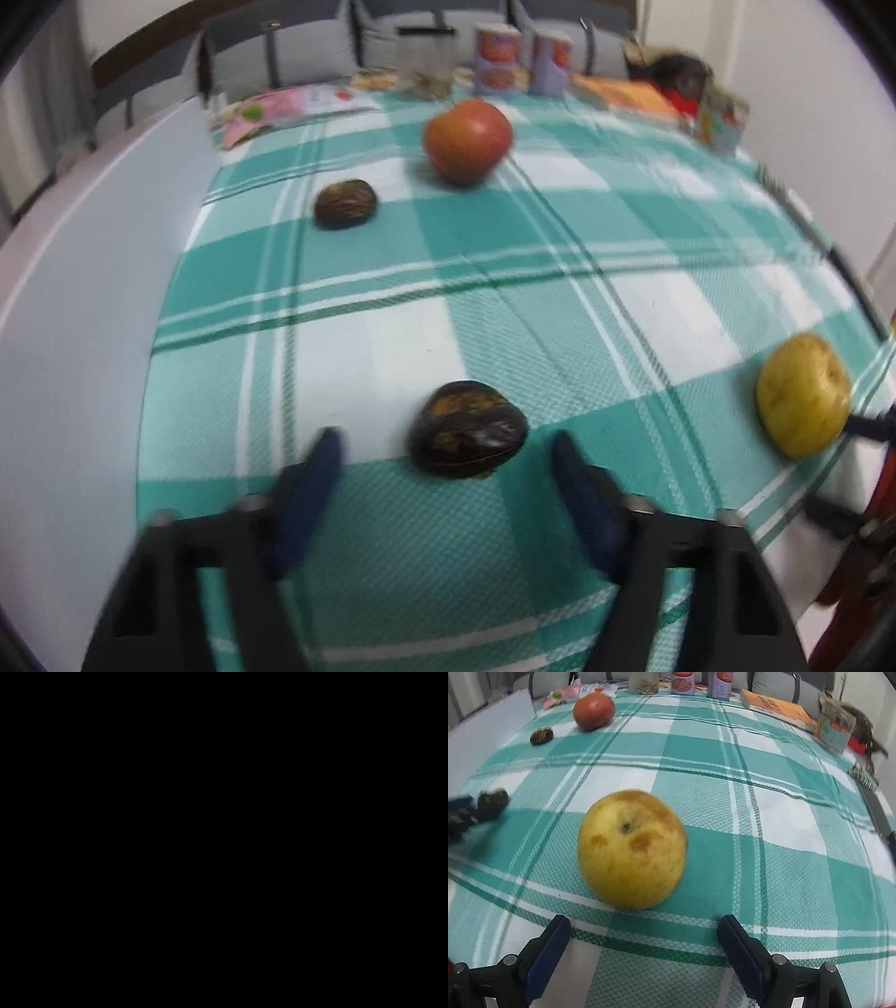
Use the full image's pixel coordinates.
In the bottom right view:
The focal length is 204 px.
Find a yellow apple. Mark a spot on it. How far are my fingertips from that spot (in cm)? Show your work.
Where the fingertips would meet: at (644, 917), depth ≈ 12.9 cm
Yellow apple: at (634, 849), depth ≈ 9.1 cm
Ahead = object depth - fingertip depth = 9.1 - 12.9 = -3.8 cm
Right of the fingertips ≈ -0.5 cm
Down from the fingertips ≈ -4.2 cm
Distance = √(ahead² + right² + down²) = √((-3.8)² + (-0.5)² + (-4.2)²) = 5.7 cm
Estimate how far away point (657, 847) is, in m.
0.092
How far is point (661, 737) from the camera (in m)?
0.240
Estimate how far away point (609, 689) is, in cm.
41.6
